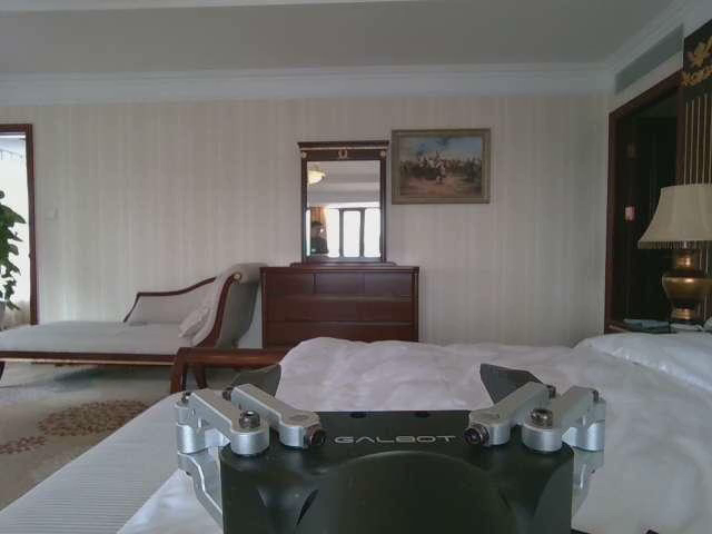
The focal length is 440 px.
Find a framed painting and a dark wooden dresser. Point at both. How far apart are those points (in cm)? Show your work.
Framed painting: at (439, 166), depth ≈ 356.9 cm
Dark wooden dresser: at (339, 303), depth ≈ 317.8 cm
Difference across the image ≈ 134.9 cm
Depth difference = 356.9 - 317.8 = 39.1 cm
Total distance = √(difference across the image² + depth difference²) = √(134.9² + 39.1²) = 140.5 cm
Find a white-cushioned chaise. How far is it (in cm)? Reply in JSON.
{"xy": [122, 328], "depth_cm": 336.4}
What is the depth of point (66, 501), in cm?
91.6
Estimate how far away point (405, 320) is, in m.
3.165
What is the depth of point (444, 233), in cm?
360.0
